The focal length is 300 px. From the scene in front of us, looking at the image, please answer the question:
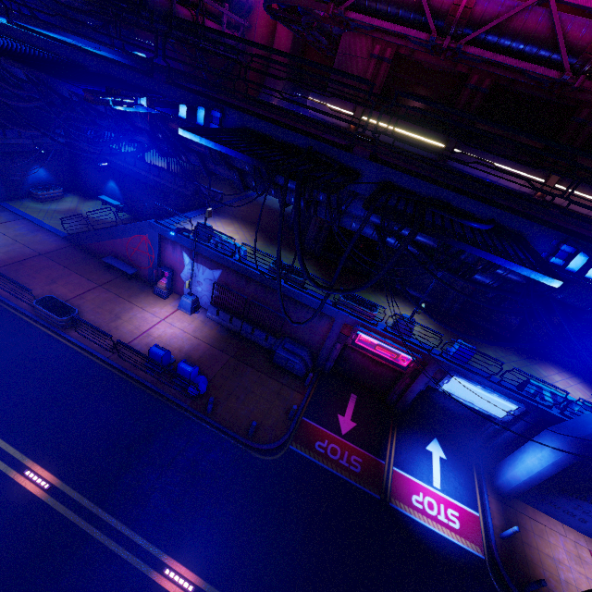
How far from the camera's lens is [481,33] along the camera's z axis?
11453 mm

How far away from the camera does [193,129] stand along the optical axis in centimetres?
529

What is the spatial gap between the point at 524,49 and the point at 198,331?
65.7 feet

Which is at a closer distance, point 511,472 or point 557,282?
point 557,282

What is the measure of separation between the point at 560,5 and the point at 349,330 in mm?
17047

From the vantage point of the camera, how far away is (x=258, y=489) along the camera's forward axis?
1245 cm

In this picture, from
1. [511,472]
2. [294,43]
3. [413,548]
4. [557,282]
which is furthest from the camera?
[294,43]

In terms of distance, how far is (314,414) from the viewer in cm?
1611

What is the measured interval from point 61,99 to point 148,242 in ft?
32.0

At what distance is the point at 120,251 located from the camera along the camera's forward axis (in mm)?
20297

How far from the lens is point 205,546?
10555 mm

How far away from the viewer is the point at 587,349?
7.75 metres

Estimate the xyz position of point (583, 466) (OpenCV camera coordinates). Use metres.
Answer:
(12.64, 7.51, 13.03)

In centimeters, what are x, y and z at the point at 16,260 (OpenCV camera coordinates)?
(-1783, -227, 1886)

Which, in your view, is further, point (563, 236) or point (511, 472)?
point (511, 472)

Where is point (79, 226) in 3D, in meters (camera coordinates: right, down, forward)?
(-17.30, -5.57, 23.61)

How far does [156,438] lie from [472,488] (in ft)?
51.6

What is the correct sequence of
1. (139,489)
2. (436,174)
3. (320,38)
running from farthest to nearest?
(320,38) → (139,489) → (436,174)

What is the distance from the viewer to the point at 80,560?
945 centimetres

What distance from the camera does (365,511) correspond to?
12945mm

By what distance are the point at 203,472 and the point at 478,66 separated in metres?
21.4

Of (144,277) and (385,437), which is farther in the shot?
(144,277)

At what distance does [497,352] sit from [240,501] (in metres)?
16.2
